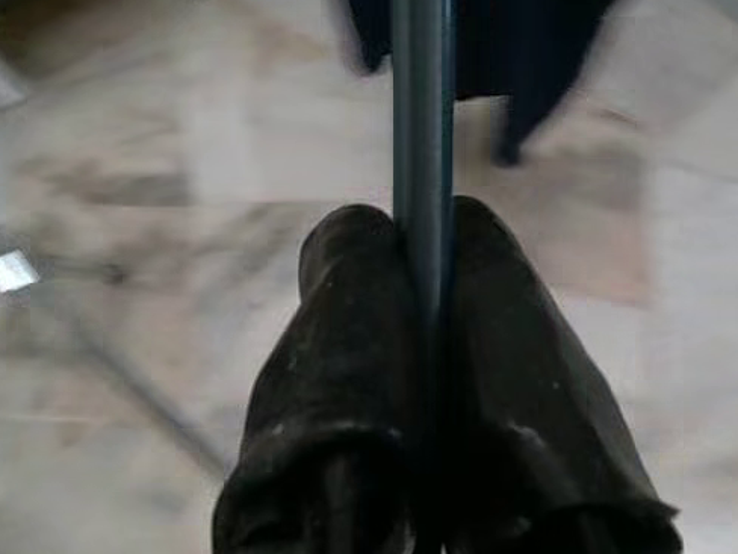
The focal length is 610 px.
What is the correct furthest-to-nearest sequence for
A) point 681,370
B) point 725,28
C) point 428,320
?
1. point 725,28
2. point 681,370
3. point 428,320

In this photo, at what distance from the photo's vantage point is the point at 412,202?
0.07 meters

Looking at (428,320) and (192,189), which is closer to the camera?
(428,320)

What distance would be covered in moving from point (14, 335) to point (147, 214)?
0.27 meters

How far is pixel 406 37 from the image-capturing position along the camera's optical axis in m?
0.07

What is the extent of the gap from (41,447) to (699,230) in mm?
948

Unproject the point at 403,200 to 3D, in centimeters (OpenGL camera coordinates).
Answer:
(0.4, 0.9, -7.5)

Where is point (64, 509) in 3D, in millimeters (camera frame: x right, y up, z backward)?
(-404, -308, -814)

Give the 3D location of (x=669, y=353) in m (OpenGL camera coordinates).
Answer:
(0.382, -0.097, -0.761)

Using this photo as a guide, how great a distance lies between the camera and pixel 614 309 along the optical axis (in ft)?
2.59

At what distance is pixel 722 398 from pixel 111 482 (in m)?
0.79

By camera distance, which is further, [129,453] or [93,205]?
[93,205]

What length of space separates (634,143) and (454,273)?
2.963 ft

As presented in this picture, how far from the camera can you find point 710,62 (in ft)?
2.96

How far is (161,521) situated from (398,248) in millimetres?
820

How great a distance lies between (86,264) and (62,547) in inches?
16.27

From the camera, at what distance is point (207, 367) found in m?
0.85

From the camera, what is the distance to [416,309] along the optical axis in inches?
2.74

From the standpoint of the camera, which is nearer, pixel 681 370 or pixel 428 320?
pixel 428 320

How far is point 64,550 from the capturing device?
2.609 feet

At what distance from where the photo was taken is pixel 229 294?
2.931 ft

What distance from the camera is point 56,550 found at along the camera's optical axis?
797mm

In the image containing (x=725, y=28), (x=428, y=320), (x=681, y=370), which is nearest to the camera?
(x=428, y=320)
